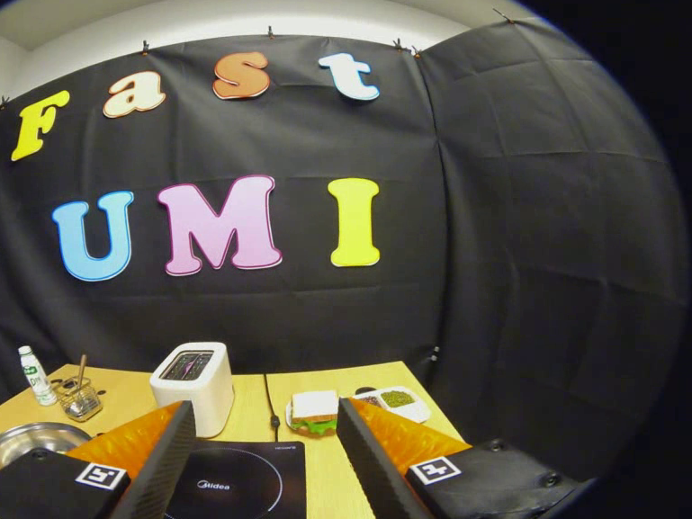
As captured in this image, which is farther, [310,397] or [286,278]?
[286,278]

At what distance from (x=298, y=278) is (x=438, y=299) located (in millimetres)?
526

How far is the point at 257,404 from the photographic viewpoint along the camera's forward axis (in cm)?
56.2

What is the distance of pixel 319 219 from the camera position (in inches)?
33.49

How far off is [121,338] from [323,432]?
2.452 feet

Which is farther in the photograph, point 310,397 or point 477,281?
point 477,281

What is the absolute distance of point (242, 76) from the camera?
723 millimetres

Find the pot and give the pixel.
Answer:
[32, 443]

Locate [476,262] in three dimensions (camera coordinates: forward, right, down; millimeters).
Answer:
(885, 437, 3)

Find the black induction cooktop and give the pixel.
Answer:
[236, 504]

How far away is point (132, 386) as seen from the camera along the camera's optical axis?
56.3 cm

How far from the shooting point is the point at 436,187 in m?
0.970

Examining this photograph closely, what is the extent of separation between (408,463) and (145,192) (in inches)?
36.45

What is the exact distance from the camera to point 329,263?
2.870 ft

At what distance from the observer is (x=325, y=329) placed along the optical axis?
89.4cm

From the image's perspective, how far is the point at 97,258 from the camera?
2.157 feet

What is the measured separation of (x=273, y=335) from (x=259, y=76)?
965mm

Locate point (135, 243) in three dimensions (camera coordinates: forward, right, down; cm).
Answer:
(69.6, -62.1, -6.7)
